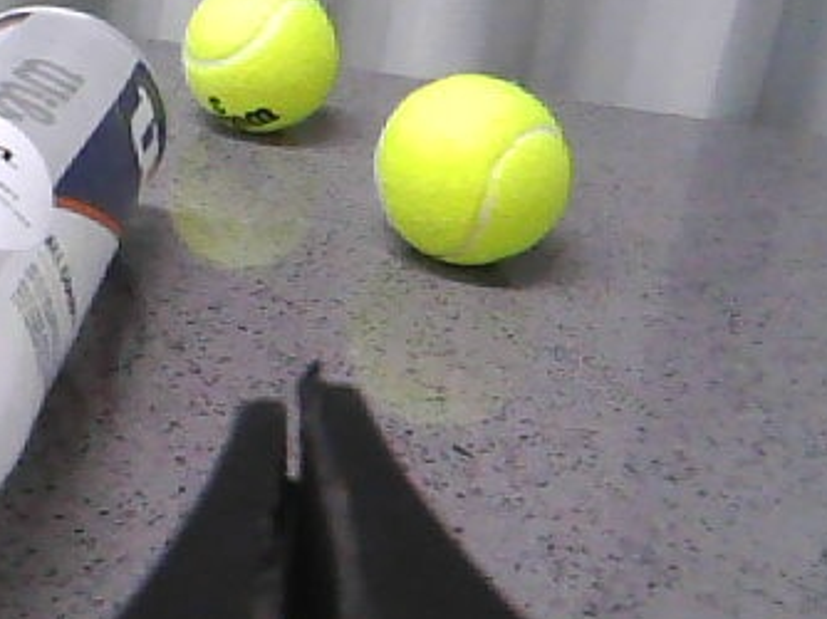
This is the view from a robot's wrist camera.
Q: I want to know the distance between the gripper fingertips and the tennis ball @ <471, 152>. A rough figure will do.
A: The distance from the fingertips to the tennis ball @ <471, 152> is 29cm.
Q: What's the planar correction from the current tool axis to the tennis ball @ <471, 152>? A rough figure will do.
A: The sideways and vertical offset from the gripper's axis to the tennis ball @ <471, 152> is 6cm right and 7cm down.
